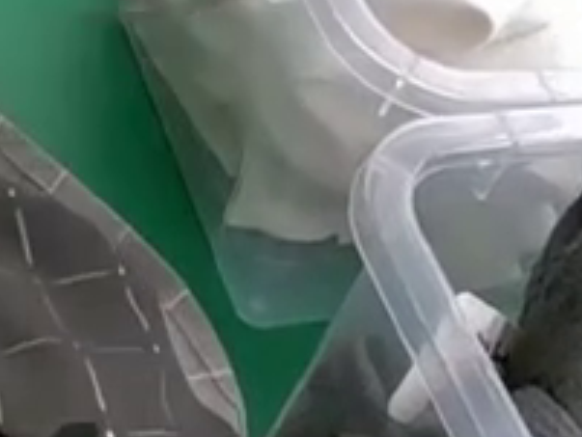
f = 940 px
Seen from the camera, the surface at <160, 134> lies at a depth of 40.7 cm.
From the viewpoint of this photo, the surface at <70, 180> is 36.2 cm away.
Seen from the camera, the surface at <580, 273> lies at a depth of 23.9 cm.
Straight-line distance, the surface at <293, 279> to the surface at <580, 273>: 12.5 cm.
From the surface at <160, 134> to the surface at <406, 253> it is 21.7 cm.
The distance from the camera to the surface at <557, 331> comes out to 23.9 cm.
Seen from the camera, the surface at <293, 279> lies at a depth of 34.4 cm.
